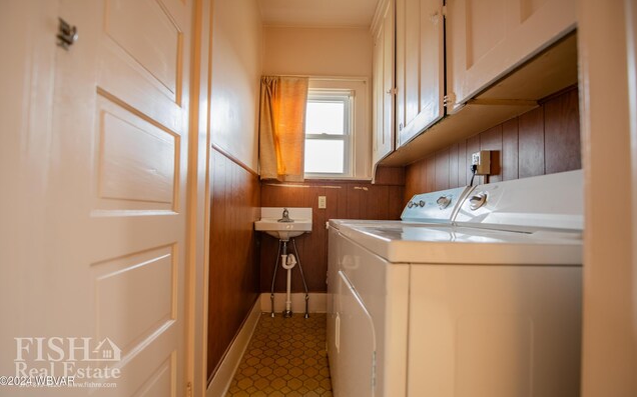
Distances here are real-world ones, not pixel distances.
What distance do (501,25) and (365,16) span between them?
1895mm

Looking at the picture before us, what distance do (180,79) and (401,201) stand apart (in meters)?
1.96

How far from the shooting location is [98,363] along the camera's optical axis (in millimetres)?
526

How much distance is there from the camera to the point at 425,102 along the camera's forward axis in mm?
1137

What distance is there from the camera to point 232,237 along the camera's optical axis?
1449mm

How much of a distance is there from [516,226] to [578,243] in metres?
0.34

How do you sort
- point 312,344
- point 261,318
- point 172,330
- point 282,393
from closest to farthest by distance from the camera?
point 172,330 → point 282,393 → point 312,344 → point 261,318

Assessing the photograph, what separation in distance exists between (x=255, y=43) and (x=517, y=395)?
2.47 meters

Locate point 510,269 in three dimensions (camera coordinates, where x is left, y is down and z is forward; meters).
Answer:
(-0.35, 0.13, 0.44)

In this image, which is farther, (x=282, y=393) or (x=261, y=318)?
(x=261, y=318)

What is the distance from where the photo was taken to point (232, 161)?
4.75ft

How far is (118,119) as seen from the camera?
1.90 feet

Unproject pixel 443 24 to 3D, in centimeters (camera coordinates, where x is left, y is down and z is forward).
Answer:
(-51, -72, 99)

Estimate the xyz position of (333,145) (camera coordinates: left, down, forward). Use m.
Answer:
(-0.15, -0.54, 2.42)

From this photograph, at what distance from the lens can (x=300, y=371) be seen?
1423mm

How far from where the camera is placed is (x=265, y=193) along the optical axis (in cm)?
226

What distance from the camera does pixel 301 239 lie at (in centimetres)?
227

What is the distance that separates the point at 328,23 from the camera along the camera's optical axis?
89.6 inches

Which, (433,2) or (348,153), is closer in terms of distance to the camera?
(433,2)

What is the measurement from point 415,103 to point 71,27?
1.28 m

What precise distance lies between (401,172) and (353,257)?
1.73m

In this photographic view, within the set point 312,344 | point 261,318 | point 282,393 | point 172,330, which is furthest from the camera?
point 261,318

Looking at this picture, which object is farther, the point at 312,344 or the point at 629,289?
the point at 312,344
